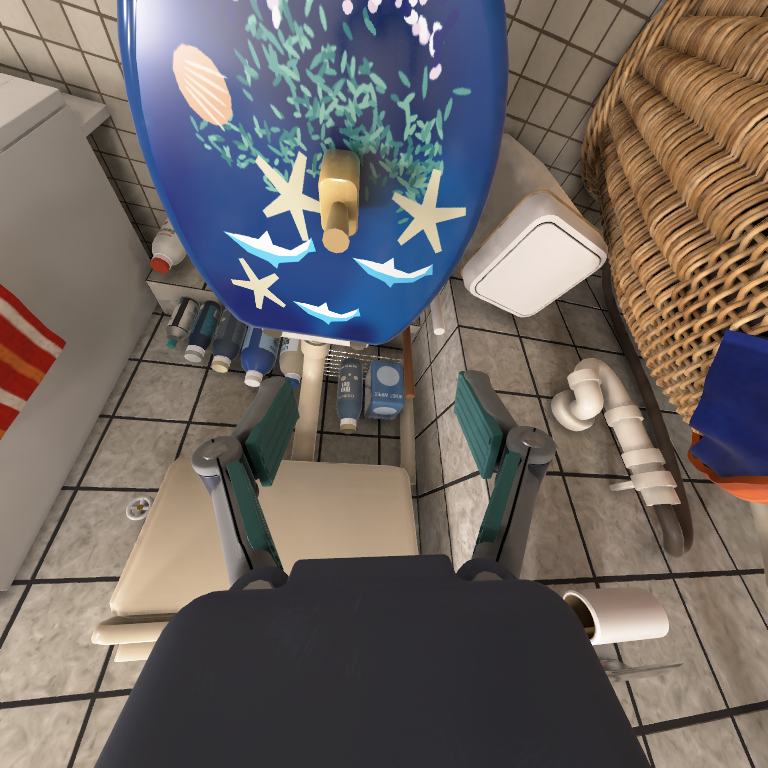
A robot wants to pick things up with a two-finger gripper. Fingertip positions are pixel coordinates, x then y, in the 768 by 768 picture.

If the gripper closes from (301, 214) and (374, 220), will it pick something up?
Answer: Yes

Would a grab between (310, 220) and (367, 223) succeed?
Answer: Yes

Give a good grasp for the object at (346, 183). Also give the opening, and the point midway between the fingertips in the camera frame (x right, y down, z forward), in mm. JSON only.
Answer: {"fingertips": [[313, 215], [363, 220]], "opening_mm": 43, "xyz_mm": [-39, -144, 246]}

